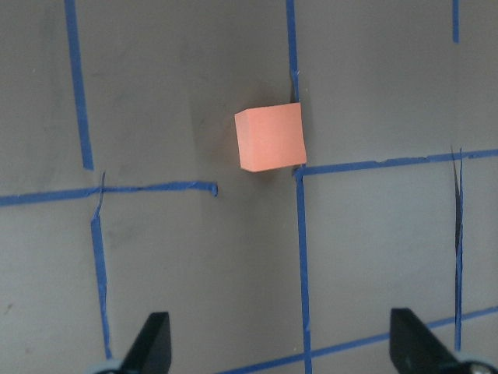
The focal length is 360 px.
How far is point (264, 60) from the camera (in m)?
0.41
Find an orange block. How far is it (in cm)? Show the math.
Pixel: (270, 139)
Endpoints: (267, 107), (274, 168)
Span in pixels = sqrt((274 - 267)^2 + (168 - 107)^2) = 61 px
Actual span ≈ 6.2 cm
Depth = focal length * actual span / span in pixels = 360 * 6.2 / 61 = 36.6 cm
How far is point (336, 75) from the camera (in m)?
0.44
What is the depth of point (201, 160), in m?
0.41
